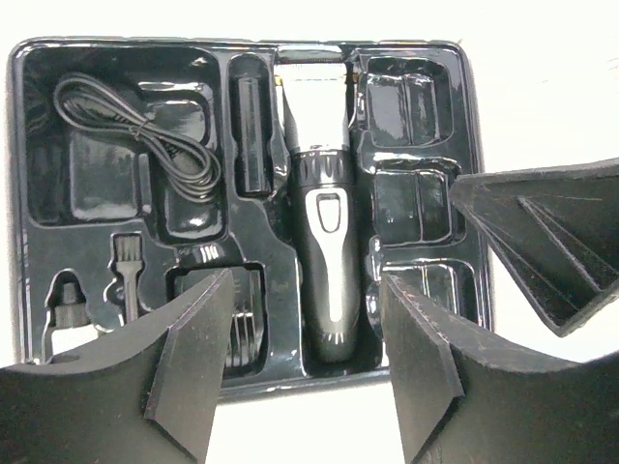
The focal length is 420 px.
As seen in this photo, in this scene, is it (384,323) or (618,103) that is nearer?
(384,323)

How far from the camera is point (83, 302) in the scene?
0.213m

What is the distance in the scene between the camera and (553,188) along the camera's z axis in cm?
15.6

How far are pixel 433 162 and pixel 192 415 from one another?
20.4 centimetres

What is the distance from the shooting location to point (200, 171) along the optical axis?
24.5cm

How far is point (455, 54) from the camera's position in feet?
0.823

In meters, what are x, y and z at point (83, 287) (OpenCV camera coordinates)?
(-0.115, 0.028, 0.212)

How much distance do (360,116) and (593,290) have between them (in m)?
0.154

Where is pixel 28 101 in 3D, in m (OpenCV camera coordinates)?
(-0.146, -0.067, 0.216)

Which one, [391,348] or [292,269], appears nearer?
[391,348]

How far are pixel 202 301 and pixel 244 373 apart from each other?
12.7 cm

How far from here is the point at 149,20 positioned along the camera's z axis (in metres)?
0.277

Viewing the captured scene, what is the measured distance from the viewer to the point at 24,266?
0.206m

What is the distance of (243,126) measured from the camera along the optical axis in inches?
9.19

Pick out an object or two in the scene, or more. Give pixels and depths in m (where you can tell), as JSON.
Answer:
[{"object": "black comb attachment", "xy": [237, 324]}, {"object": "black moulded tray", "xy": [22, 193], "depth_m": 0.208}, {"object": "black-and-silver hair clipper", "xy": [323, 222], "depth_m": 0.237}, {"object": "small brush", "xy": [127, 275], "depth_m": 0.216}, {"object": "coiled cable", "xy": [149, 135]}]

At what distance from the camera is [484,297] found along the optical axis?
0.245m

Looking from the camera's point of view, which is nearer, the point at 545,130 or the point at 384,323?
the point at 384,323

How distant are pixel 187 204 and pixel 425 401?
199mm
